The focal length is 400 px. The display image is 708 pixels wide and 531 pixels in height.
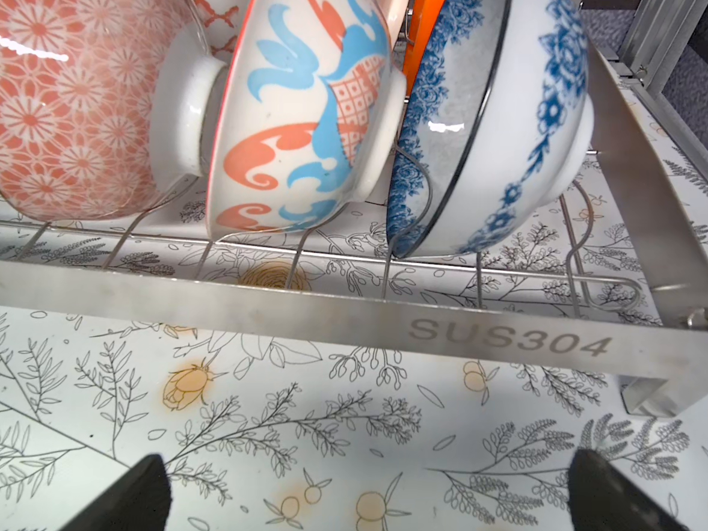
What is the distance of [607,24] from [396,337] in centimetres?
44.3

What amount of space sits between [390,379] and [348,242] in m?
0.080

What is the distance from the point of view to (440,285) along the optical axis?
0.217 meters

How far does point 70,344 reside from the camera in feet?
0.652

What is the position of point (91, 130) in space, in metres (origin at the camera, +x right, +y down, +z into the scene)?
(-0.090, -0.044, 0.140)

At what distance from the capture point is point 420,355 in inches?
7.62

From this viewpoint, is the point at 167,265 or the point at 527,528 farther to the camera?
the point at 167,265

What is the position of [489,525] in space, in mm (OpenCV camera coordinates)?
(51, 90, 154)

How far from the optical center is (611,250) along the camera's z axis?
22.9 centimetres

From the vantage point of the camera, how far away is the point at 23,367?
0.193m

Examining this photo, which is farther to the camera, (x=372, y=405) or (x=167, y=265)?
(x=167, y=265)

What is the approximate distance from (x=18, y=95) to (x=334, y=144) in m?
0.101

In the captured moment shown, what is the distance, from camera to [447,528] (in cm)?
15.4

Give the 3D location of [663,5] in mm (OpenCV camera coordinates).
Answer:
(296, -233, 366)

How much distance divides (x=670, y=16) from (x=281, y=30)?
17.51 inches

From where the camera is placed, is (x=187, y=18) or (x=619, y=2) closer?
(x=187, y=18)

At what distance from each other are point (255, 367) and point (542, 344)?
0.406ft

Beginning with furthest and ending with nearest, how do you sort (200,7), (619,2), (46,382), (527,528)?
(619,2) > (200,7) > (46,382) > (527,528)

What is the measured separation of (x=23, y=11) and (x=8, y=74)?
1.9 centimetres

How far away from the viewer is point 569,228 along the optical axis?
9.32 inches

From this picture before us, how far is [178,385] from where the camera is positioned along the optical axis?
18.6cm

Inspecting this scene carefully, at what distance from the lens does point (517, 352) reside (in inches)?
5.54

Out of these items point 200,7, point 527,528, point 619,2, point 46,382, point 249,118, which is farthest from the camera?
point 619,2
